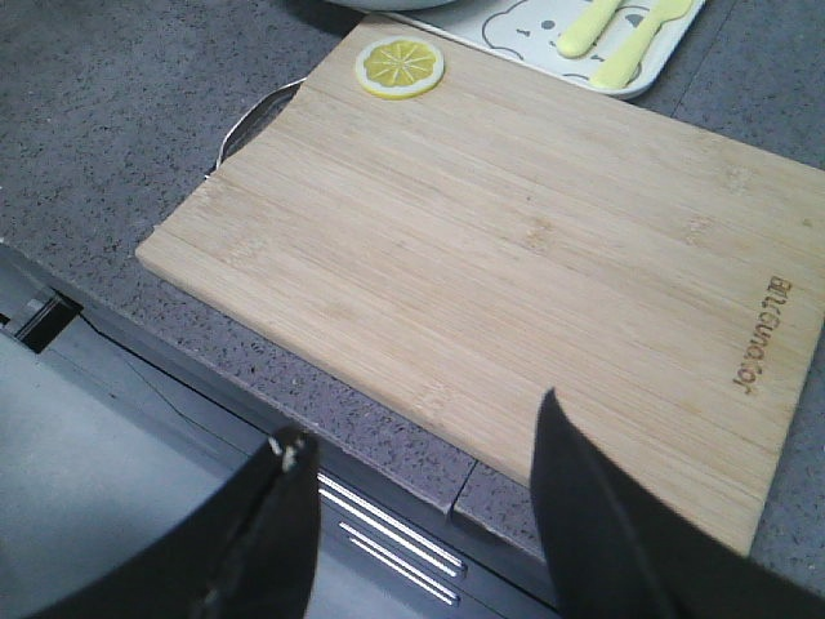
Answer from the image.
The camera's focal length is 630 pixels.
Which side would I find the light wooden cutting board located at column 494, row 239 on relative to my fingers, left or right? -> Right.
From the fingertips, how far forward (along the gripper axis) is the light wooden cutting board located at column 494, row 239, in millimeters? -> 236mm.
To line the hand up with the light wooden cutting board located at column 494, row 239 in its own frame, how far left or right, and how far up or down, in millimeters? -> 42mm right / 22mm down.
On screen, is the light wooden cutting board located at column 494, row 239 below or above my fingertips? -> Above.
